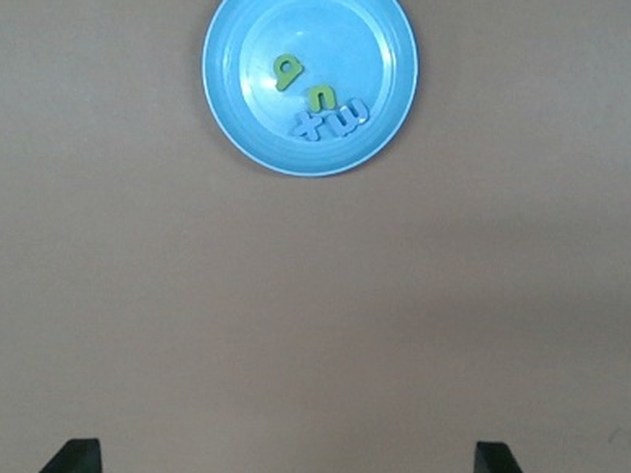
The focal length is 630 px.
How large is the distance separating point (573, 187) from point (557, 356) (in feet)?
0.578

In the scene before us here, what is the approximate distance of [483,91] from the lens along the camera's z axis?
0.611 m

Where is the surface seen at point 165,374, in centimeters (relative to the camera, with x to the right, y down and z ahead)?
(-15.5, 14.3, 65.2)

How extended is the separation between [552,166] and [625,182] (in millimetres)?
77

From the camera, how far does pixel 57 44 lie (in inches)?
23.79

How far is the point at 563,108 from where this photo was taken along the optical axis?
0.613 metres

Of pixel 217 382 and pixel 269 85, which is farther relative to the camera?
pixel 217 382

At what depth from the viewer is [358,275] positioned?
2.089 feet

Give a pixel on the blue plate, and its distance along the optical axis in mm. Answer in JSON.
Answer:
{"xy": [274, 21], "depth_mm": 594}

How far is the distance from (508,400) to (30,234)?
0.517m

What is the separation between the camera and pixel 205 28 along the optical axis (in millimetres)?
603

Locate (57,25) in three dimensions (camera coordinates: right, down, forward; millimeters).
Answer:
(-245, -201, 601)

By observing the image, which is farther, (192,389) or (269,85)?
(192,389)

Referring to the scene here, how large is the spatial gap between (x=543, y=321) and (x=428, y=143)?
0.219m

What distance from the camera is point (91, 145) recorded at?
618 mm

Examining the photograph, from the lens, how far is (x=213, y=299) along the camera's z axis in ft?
2.101

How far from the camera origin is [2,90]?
0.610 metres
